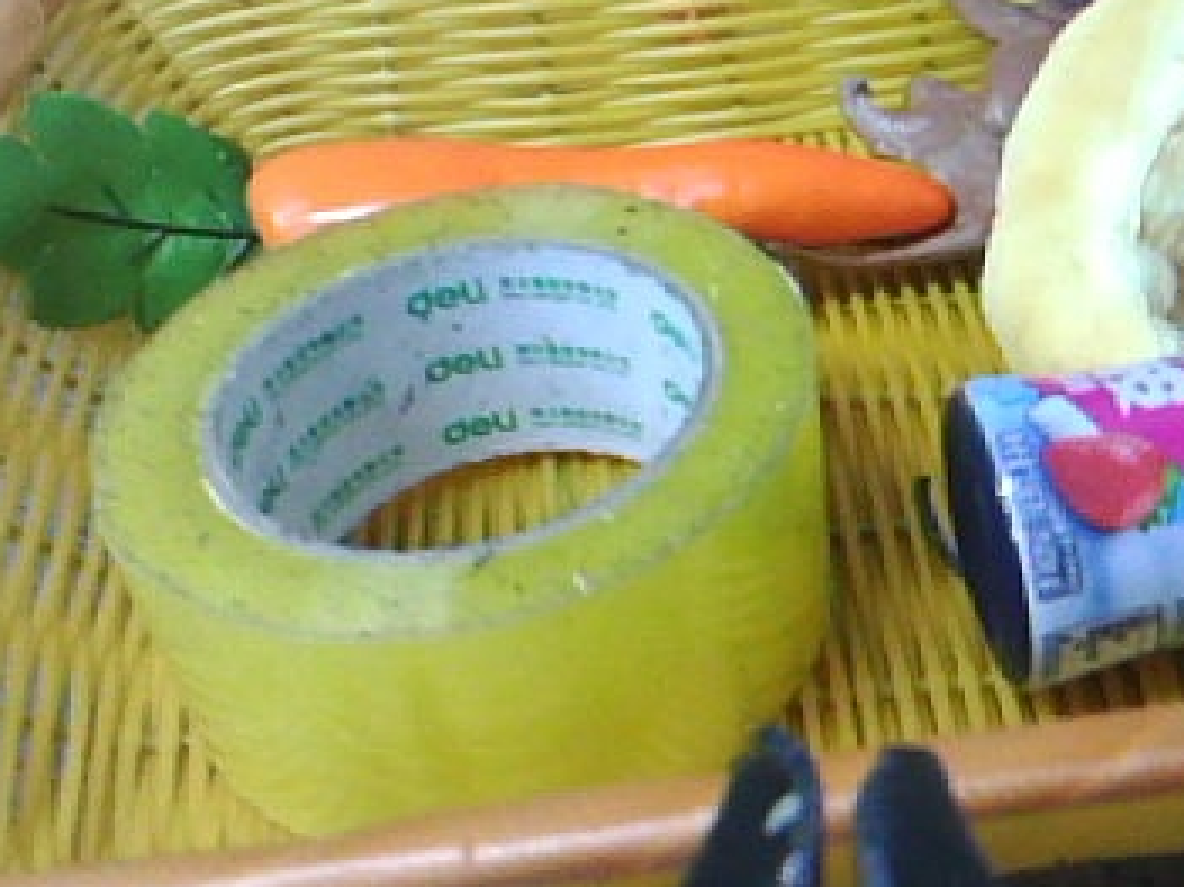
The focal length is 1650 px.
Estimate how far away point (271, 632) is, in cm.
22.0
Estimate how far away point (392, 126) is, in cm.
40.4
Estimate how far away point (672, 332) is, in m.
0.281
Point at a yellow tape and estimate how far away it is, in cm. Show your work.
Position in the image: (605, 642)
Edge pixels: (115, 558), (817, 445)
Size in pixels = √((817 − 115)² + (558 − 445)²) = 711 px
Actual size ≈ 10.0 cm
Distance = focal length × actual size / size in pixels = 1650 × 10.0 / 711 = 23.2 cm
